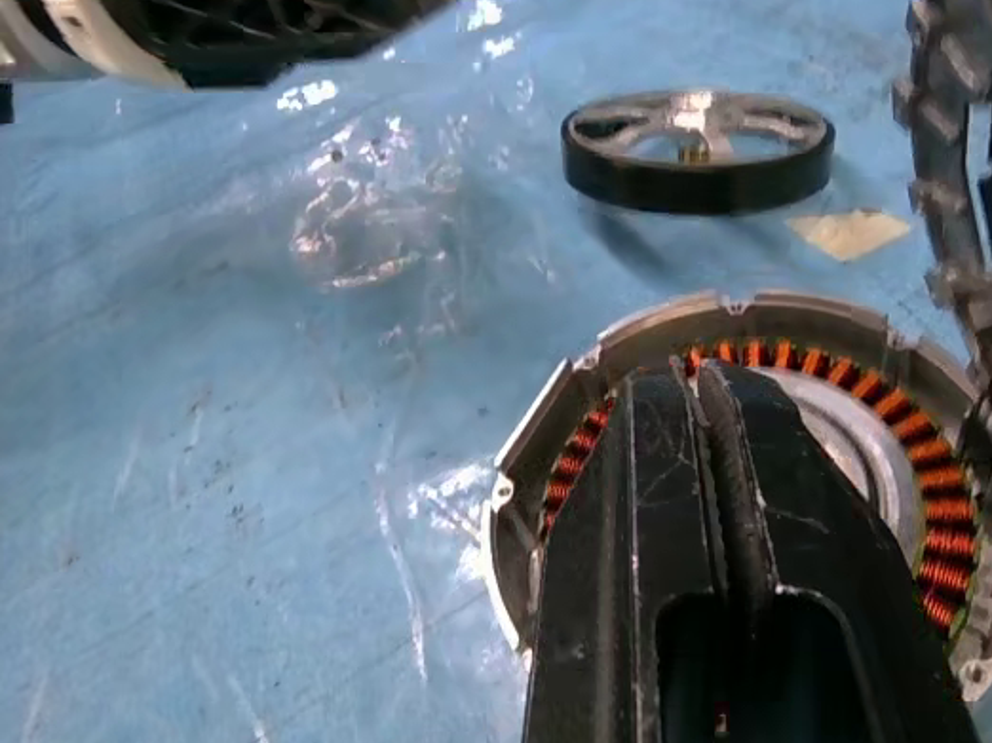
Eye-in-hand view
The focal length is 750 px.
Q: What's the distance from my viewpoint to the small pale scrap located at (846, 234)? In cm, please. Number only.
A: 22
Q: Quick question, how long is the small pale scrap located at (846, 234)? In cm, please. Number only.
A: 3
